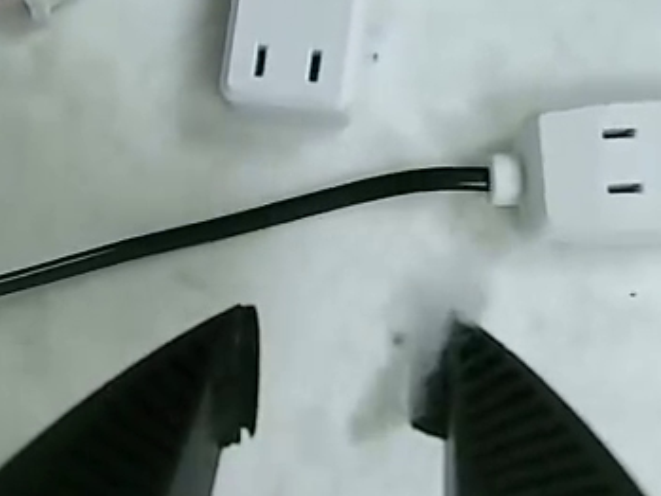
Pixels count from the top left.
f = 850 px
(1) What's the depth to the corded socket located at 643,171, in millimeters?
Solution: About 177 millimeters
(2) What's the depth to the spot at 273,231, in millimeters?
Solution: About 195 millimeters
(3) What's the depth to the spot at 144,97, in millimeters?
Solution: About 201 millimeters
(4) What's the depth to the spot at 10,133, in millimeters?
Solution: About 199 millimeters
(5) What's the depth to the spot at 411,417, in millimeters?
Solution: About 187 millimeters
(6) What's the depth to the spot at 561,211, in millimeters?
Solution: About 176 millimeters
